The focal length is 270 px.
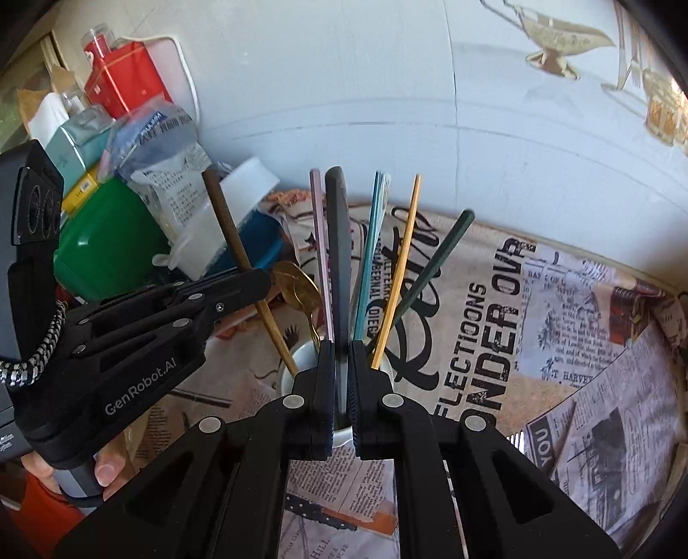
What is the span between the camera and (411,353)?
280 millimetres

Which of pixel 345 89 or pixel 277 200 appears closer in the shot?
pixel 345 89

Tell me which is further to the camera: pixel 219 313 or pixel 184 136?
pixel 184 136

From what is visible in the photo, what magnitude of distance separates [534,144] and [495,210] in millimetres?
104

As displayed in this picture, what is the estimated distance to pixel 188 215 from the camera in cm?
27.7

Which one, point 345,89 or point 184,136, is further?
point 184,136

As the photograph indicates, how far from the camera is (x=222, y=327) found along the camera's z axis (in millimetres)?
328

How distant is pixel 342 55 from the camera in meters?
0.197

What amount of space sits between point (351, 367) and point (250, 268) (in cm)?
8.4

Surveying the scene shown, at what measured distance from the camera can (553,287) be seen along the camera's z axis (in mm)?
267

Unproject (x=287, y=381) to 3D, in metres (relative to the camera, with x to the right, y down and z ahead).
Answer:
(-0.039, 0.078, 0.201)

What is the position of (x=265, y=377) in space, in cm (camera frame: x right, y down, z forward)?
(-8.7, 11.5, 30.5)

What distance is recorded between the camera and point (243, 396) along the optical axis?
297mm

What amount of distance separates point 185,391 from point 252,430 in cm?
33.6

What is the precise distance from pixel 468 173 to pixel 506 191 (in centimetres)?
5.0

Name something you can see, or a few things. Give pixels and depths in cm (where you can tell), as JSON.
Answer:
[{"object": "dark grey handle", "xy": [340, 258]}, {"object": "green container", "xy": [108, 250]}, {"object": "newspaper-print cloth", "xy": [559, 327], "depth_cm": 23.7}, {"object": "red tin", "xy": [125, 78]}, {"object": "gold spoon", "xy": [297, 284], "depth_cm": 19.3}]

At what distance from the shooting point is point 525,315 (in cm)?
26.1

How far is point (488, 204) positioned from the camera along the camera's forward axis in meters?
0.275
